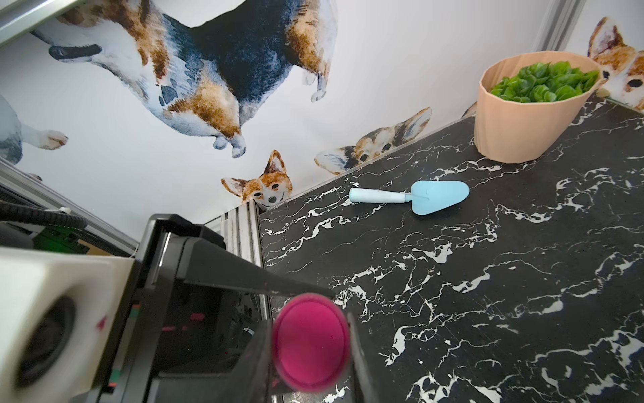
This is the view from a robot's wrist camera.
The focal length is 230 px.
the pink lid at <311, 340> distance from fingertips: 4 millimetres
